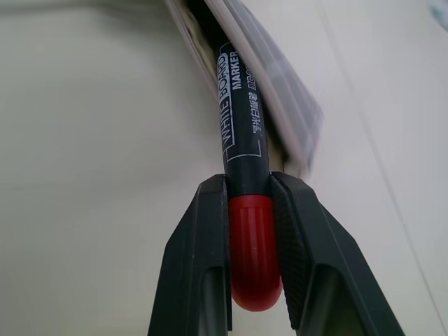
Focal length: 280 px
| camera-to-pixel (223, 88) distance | 4 in. |
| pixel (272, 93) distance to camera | 5 in. |
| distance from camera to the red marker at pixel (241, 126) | 4 in. |
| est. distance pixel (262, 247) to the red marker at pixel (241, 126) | 2 in. |
